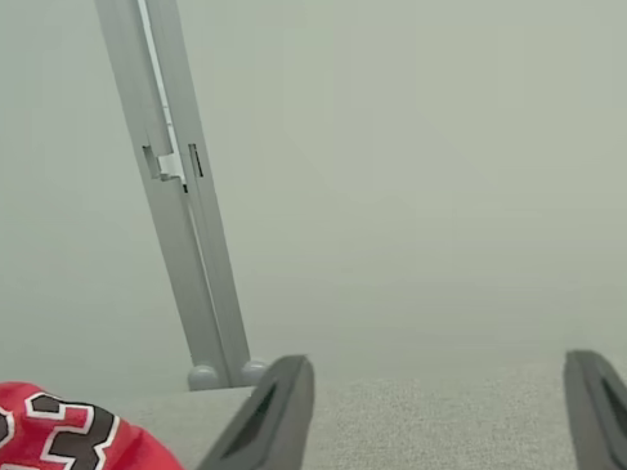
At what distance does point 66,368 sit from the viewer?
2.700ft

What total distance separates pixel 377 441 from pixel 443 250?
14.88 inches

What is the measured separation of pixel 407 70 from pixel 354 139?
8.9 centimetres

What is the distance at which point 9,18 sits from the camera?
715mm

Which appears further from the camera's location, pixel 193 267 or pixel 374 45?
pixel 193 267

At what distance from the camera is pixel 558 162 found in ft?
2.180

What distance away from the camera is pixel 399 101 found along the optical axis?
67.3cm

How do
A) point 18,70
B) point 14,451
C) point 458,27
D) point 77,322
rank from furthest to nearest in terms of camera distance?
point 77,322 > point 18,70 > point 458,27 > point 14,451

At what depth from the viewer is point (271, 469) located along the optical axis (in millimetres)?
84

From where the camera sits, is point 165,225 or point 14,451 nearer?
point 14,451

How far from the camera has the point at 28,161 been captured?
0.755m

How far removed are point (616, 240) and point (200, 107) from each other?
1.548 ft

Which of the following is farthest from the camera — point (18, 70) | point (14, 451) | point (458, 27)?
point (18, 70)

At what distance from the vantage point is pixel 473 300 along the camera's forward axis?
2.362 ft

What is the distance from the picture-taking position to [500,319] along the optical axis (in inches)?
28.40

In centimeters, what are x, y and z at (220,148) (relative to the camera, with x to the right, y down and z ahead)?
(-9.5, -8.9, 71.6)

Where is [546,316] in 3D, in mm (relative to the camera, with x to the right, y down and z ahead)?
(273, 94, 712)

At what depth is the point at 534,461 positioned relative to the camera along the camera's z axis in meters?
0.319

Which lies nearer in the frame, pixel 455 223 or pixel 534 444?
pixel 534 444

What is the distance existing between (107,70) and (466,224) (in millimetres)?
406

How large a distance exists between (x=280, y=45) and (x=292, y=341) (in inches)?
12.90

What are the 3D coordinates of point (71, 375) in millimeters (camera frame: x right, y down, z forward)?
(-298, 177, 825)

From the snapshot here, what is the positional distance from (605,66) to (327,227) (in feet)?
1.103
